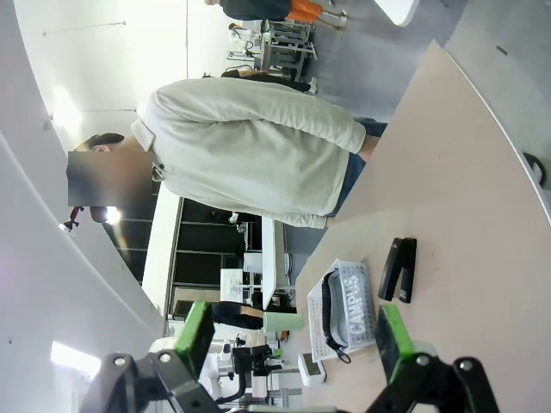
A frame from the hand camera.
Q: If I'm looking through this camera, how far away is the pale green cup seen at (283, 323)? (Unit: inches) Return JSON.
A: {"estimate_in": 48.6}
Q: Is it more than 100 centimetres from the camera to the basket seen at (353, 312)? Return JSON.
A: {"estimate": false}
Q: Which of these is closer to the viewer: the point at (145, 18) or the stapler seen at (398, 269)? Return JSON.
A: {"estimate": "stapler seen at (398, 269)"}
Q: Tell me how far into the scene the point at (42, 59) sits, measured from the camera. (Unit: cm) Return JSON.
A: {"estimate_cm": 336.8}
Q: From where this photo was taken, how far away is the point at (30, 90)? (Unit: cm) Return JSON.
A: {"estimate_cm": 165.2}
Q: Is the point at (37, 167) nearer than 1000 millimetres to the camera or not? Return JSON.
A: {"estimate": false}
